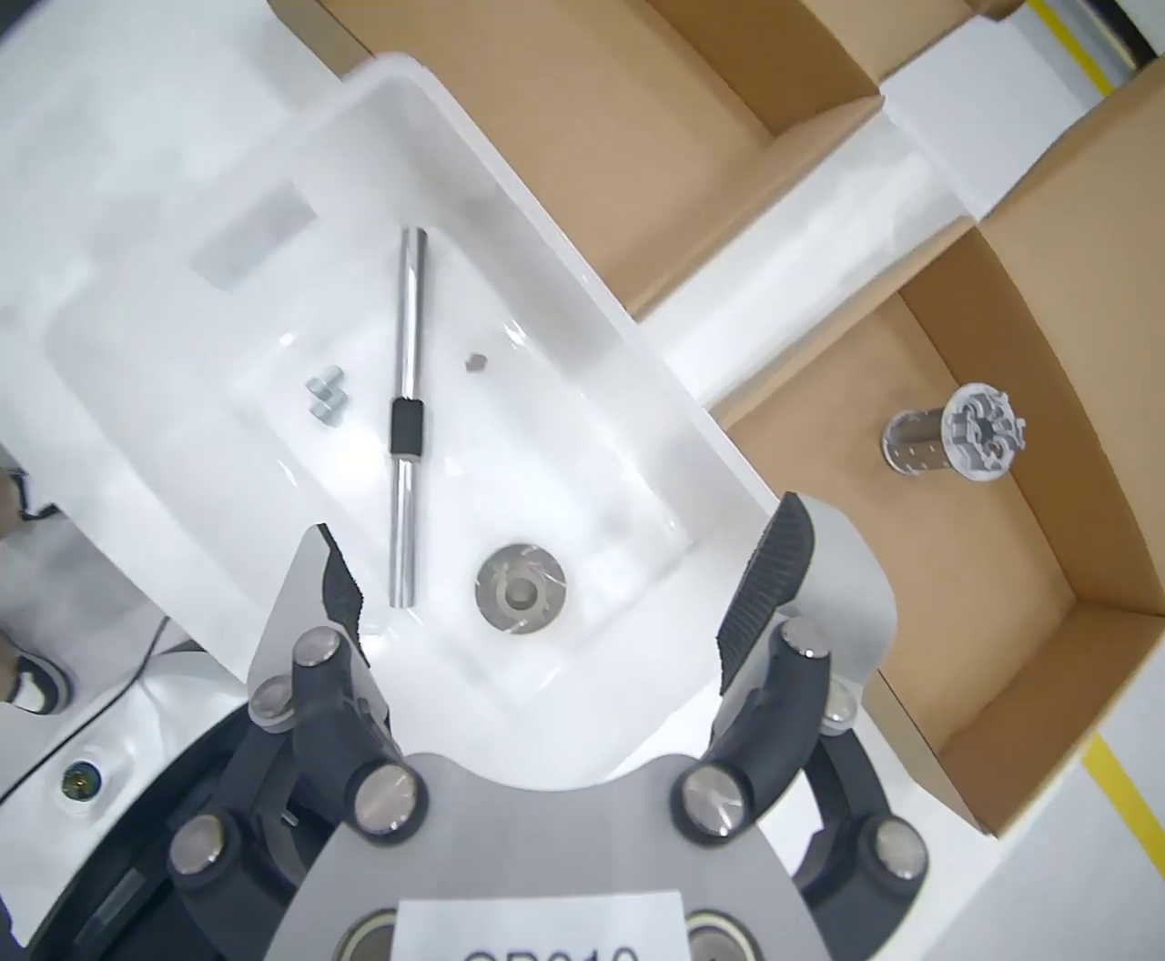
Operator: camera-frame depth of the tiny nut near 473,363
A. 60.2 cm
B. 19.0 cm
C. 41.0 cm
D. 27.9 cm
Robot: D
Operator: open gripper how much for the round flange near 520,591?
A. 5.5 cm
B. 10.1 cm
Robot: A
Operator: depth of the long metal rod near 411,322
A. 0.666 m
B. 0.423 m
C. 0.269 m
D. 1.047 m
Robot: C
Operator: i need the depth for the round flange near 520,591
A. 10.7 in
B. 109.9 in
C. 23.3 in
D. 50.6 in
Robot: A
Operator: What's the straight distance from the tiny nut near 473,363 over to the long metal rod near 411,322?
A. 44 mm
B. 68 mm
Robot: A
